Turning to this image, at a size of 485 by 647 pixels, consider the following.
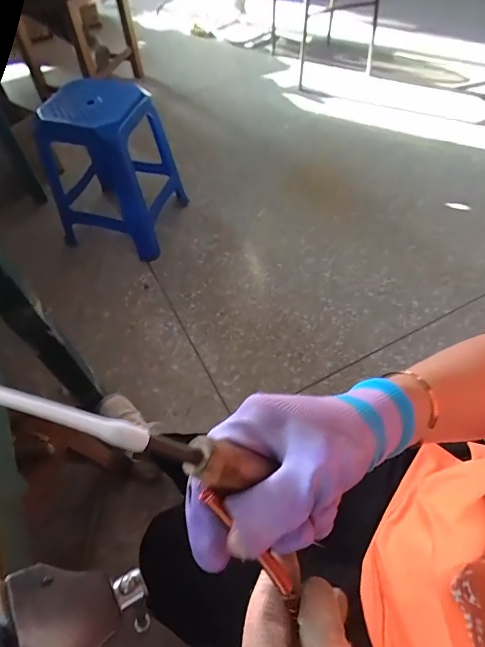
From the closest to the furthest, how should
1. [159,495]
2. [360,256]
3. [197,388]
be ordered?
[159,495], [197,388], [360,256]

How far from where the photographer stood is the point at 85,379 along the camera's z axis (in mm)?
857

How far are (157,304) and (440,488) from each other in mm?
1060

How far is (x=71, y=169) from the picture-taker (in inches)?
66.34

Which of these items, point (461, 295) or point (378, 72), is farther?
point (378, 72)

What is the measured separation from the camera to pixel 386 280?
134.4 centimetres

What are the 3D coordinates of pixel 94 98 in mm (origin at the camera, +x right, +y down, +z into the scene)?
(-455, -689, 1250)

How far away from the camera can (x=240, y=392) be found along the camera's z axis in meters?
1.11

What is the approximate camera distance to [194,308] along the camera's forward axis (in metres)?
1.29

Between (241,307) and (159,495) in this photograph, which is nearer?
(159,495)

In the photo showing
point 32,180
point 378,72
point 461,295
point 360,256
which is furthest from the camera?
point 378,72

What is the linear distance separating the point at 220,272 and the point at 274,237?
11.03 inches

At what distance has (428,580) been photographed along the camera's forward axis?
0.29 m

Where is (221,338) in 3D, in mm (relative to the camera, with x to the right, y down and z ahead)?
(-63, 46, 1242)

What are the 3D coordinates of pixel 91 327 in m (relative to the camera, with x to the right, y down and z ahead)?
(-0.451, 0.011, 1.215)

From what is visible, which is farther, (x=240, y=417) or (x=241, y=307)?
(x=241, y=307)

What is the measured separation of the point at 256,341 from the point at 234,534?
3.314 ft

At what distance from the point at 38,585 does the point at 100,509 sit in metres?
0.81

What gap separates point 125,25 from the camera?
223.8 centimetres

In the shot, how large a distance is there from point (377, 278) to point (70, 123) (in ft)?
3.42

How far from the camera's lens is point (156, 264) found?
143.3cm

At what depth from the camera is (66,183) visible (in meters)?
1.75

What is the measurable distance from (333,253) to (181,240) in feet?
1.73
